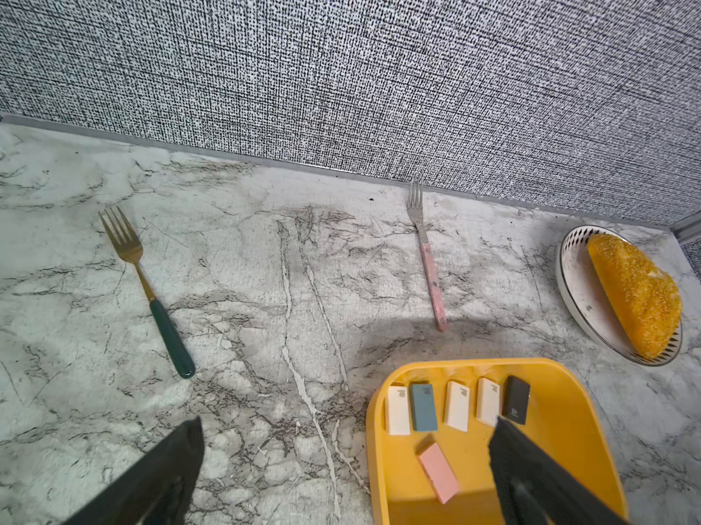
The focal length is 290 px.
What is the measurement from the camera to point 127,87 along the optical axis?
346 millimetres

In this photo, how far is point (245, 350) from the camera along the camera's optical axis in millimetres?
301

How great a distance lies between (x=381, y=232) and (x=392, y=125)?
14.0 centimetres

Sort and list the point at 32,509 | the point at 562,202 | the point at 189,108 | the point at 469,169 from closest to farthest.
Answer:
the point at 32,509, the point at 189,108, the point at 469,169, the point at 562,202

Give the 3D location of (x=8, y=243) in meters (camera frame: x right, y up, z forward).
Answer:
(-0.342, 0.018, 0.281)

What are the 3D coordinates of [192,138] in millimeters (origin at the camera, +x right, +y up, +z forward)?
(-216, 159, 398)

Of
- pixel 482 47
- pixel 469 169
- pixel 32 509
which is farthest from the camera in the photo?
pixel 469 169

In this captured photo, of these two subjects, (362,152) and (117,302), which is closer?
(117,302)

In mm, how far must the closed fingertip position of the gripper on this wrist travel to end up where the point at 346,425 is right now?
229

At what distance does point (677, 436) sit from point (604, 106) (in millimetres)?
424

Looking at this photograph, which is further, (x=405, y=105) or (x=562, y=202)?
(x=562, y=202)

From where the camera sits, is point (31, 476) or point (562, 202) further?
point (562, 202)

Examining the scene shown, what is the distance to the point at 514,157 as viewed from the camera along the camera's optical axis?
47.0 centimetres

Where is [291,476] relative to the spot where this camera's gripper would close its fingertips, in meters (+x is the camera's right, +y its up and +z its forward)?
(-0.052, -0.134, 0.174)

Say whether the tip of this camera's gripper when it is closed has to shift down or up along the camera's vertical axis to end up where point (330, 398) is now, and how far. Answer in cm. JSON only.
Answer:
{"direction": "down", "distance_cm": 8.2}

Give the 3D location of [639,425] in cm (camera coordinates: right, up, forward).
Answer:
(37.6, -20.0, 39.2)

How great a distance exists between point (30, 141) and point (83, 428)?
313 mm

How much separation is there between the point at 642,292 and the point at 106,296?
0.634m

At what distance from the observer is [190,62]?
33.3 cm

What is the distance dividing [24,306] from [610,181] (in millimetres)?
813

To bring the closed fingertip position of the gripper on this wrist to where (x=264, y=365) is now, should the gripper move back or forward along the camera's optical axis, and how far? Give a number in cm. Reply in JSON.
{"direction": "forward", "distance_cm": 20.6}

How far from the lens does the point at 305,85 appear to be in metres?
0.362

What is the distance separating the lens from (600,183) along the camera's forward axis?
0.524m

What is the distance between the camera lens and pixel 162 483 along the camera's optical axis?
0.234 feet

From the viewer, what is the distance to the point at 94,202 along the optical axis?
320mm

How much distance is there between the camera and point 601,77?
376mm

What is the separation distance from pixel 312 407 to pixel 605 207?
2.073 feet
